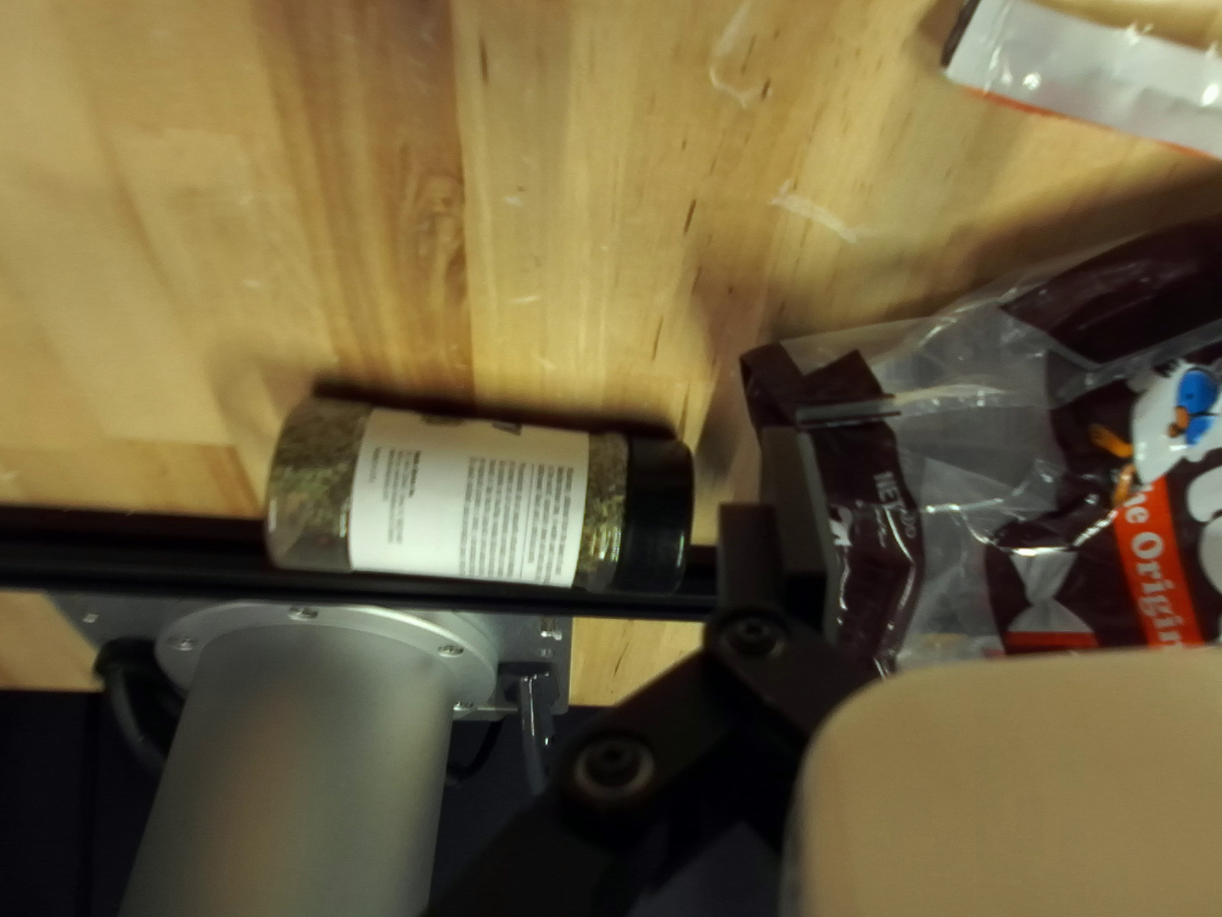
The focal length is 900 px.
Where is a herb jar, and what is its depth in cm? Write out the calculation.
Position in the image: (425, 495)
Edge pixels: (270, 480), (691, 515)
Size in the image = √((691 − 270)² + (515 − 480)²) = 422 px
Actual size ≈ 10.7 cm
Distance = focal length × actual size ÷ size in the image = 900 × 10.7 ÷ 422 = 22.8 cm
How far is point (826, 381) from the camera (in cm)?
19.4
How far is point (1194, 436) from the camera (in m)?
0.203
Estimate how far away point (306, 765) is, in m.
0.294
